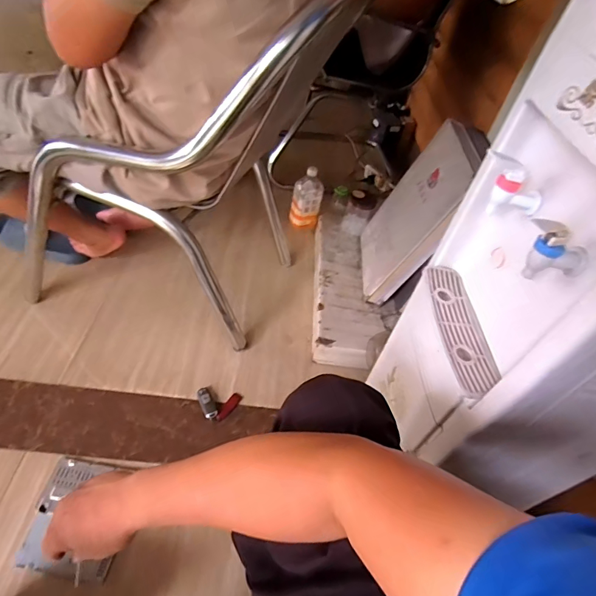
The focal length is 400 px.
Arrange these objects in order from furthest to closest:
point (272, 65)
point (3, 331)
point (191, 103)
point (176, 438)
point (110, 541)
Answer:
point (3, 331)
point (176, 438)
point (191, 103)
point (272, 65)
point (110, 541)

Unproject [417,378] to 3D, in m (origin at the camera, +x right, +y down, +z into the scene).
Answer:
(0.187, 0.126, 0.629)

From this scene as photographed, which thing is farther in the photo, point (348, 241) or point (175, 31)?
point (348, 241)

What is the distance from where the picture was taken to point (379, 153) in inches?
78.09

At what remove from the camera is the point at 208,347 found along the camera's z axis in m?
1.035

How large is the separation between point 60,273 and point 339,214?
0.882 metres

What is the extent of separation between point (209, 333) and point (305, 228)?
59.7 cm

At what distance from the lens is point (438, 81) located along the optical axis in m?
1.734

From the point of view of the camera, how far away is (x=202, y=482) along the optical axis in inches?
14.30

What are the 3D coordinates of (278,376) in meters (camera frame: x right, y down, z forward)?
(-0.049, 0.200, 1.018)

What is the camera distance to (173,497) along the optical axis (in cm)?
37.4

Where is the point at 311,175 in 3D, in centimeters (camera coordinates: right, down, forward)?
(4.5, -40.1, 131.1)

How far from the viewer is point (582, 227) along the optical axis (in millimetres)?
399

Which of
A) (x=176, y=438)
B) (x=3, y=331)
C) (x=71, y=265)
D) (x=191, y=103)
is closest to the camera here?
(x=191, y=103)

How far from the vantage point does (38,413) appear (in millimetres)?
856

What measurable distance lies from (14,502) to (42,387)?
0.248 meters

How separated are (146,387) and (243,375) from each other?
0.229 meters

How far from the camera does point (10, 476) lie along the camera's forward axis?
763 mm

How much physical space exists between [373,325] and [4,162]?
34.38 inches

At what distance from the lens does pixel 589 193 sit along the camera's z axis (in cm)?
39.5

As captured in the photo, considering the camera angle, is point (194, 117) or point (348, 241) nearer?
point (194, 117)

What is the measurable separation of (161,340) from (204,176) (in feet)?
1.644
